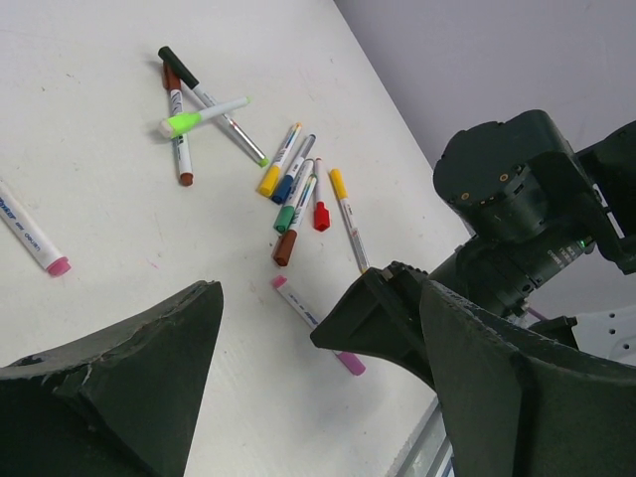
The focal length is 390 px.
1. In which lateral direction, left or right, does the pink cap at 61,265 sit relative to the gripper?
left
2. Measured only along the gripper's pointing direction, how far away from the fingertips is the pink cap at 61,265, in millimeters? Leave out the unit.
51
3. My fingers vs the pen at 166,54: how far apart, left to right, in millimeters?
142 left
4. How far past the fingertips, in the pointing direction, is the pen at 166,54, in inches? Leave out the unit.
10.7
